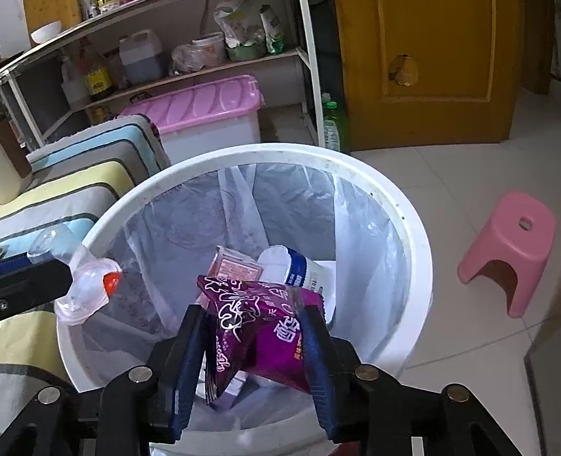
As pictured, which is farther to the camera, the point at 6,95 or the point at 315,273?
the point at 6,95

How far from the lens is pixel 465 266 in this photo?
705mm

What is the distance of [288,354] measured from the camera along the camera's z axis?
0.110 metres

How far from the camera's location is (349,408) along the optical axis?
0.221ft

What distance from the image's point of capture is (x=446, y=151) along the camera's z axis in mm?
1146

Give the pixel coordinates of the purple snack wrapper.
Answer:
[253,302]

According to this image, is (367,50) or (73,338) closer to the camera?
(73,338)

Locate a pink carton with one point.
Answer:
(235,272)

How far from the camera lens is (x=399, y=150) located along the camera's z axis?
117.1 cm

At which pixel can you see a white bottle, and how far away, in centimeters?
(293, 272), 25.1 centimeters

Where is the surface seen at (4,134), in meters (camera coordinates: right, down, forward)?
(-0.325, -0.118, 0.250)

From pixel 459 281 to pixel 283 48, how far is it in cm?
99.0

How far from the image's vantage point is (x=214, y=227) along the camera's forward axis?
0.297m

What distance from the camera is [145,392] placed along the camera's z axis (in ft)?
0.214

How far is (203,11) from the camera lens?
3.397 feet

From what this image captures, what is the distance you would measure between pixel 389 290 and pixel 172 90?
1216 millimetres

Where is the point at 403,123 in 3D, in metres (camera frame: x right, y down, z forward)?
(0.482, -0.403, 1.100)

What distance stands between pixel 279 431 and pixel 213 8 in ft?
4.523

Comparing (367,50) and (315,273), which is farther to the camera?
(367,50)

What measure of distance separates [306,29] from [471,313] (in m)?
0.869

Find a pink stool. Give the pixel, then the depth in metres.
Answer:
(511, 246), 0.561 metres
